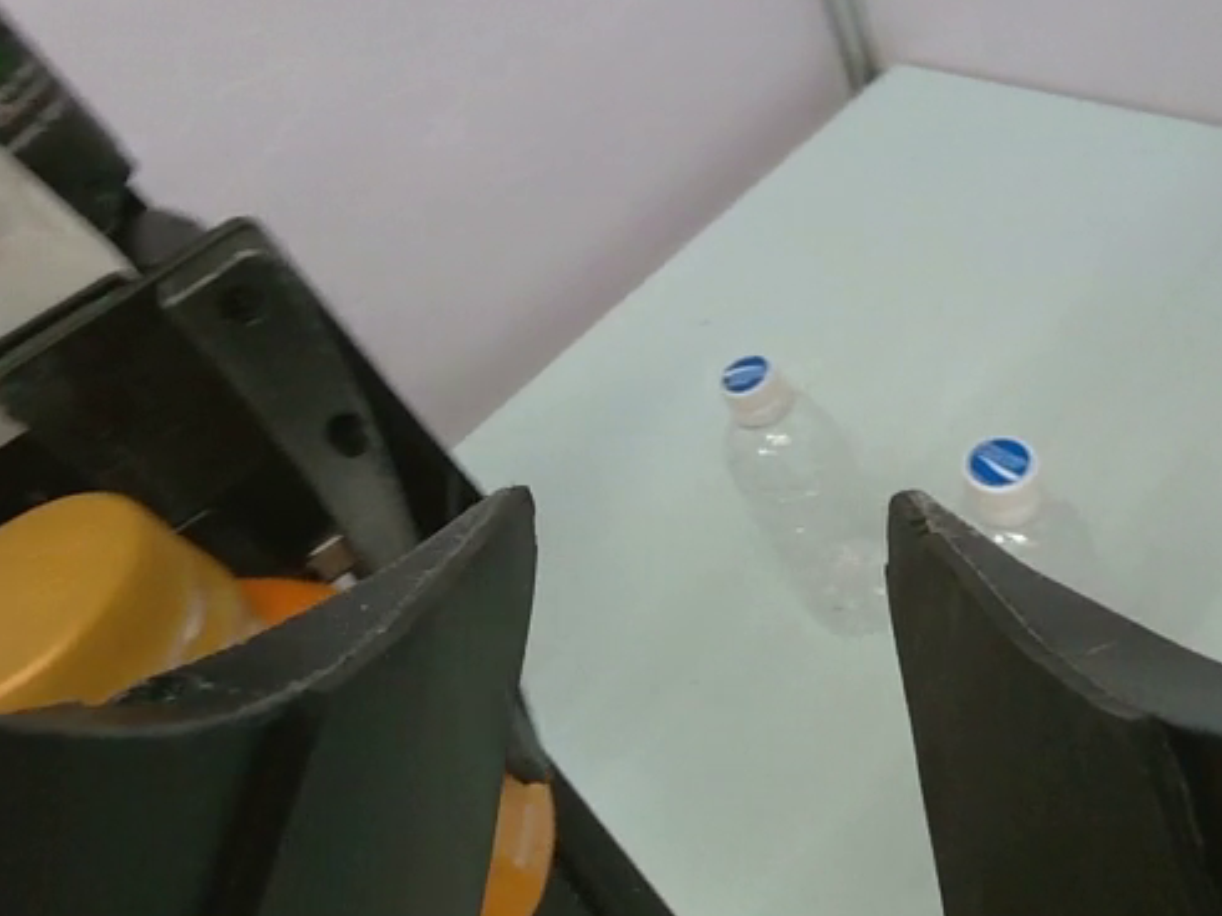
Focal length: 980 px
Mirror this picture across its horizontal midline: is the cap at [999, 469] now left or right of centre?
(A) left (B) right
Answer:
(B)
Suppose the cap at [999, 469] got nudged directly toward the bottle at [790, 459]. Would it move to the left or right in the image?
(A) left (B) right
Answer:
(A)
